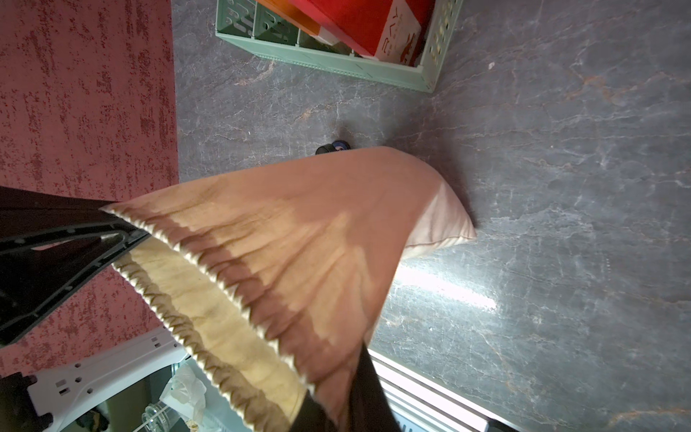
In the left-right direction, the soil bag at <209, 309> is displaced from the claw by 0.075 m to the left.
The along-axis distance from the fingertips to the soil bag at <209, 309> works out to 0.037 m.
